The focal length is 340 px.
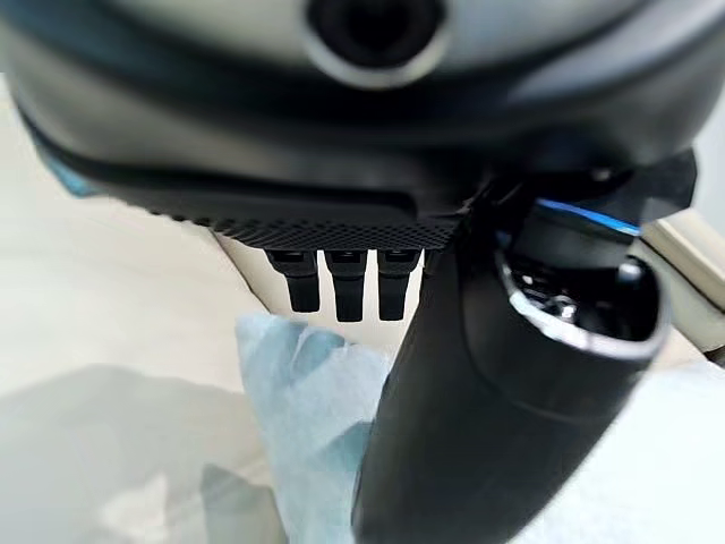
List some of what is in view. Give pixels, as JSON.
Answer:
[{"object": "cushion", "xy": [307, 387]}]

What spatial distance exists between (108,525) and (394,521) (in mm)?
141

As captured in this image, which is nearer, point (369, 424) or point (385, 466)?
point (385, 466)

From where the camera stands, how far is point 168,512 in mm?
163

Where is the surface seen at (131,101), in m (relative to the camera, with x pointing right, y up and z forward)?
(-0.032, 0.024, 0.044)

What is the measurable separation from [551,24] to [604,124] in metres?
0.015

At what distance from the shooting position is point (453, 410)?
0.062m

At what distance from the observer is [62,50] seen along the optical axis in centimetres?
4.0

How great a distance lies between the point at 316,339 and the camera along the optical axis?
0.200 meters

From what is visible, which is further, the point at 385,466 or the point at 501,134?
the point at 385,466

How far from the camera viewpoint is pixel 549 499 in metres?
0.067

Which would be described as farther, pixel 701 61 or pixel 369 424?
pixel 369 424

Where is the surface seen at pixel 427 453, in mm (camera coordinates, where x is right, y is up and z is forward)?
(10, -34, 70)

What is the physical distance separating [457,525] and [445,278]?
2.08 inches

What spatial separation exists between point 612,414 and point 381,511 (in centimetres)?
6.3

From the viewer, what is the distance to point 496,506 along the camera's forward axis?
0.066 meters

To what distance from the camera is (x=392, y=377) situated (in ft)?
0.291

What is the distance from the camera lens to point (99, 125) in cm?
4.7
